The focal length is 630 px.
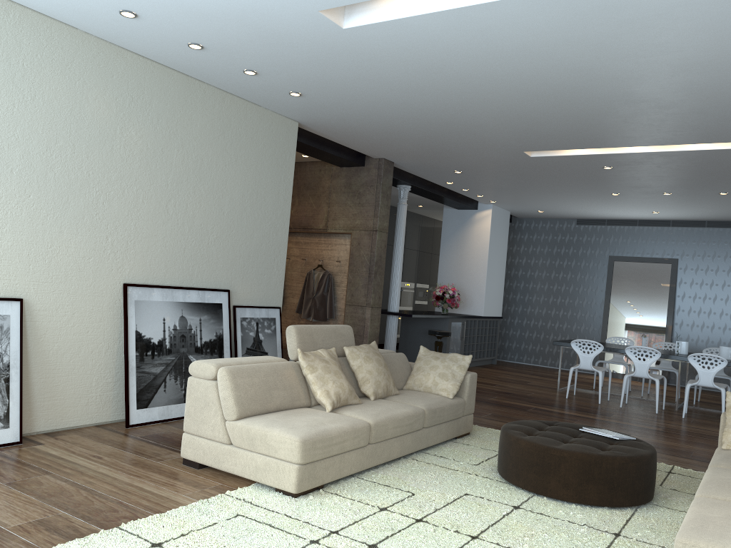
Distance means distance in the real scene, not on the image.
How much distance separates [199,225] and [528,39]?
3243 mm

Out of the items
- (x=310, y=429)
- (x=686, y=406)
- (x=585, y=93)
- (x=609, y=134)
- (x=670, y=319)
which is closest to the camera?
(x=310, y=429)

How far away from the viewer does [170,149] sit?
5455 mm

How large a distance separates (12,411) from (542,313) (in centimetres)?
1039

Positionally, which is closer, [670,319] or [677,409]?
[677,409]

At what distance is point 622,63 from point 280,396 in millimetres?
3315

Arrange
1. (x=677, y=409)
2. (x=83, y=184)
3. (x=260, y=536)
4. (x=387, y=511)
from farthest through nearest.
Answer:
(x=677, y=409) > (x=83, y=184) > (x=387, y=511) > (x=260, y=536)

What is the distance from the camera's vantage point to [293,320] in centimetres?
913

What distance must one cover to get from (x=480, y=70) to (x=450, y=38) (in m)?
0.63

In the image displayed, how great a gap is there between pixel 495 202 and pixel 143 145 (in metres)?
7.35

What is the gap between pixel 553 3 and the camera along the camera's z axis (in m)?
3.65

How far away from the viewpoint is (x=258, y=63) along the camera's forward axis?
5.09 m

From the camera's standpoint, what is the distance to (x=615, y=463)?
13.0 feet

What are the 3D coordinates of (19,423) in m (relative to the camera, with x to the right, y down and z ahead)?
(-2.37, 1.02, 4.34)

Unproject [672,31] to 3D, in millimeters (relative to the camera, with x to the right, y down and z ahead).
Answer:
(1875, -1483, 3863)

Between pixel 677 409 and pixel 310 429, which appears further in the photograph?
pixel 677 409

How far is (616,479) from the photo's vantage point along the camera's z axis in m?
3.97

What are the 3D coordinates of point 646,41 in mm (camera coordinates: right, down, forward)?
(1793, -1488, 4040)

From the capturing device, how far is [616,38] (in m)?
4.05

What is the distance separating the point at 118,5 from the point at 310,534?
11.6 ft

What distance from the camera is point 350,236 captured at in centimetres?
869

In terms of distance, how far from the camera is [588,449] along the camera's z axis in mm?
4075
